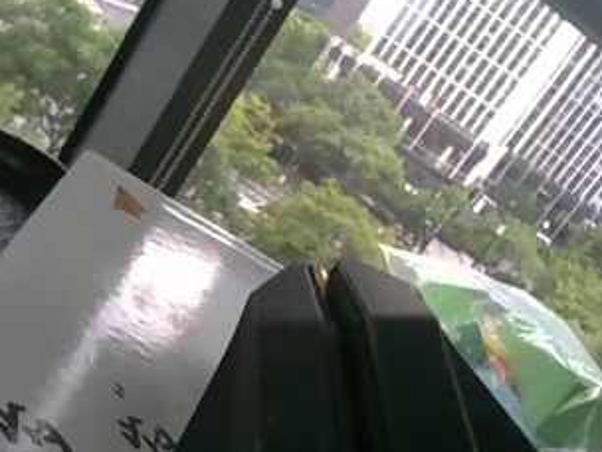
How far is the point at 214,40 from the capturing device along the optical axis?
3.154 feet

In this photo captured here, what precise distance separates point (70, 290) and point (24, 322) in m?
0.015

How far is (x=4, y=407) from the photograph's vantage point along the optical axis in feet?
0.321

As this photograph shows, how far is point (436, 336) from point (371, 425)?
0.014m

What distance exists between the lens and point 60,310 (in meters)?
0.124

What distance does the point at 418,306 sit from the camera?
0.080 metres

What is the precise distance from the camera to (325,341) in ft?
0.250

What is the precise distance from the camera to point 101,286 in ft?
0.450

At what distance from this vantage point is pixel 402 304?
0.081 metres

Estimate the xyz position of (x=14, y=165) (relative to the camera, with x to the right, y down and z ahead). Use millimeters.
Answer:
(-190, -40, 504)

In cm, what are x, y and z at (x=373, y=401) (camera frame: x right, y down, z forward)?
(0.6, 1.5, 6.7)

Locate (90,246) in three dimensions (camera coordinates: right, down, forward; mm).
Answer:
(-41, 4, 148)

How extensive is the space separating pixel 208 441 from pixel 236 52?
3.094ft

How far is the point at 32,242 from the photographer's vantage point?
0.139 metres

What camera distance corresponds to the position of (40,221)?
0.487ft
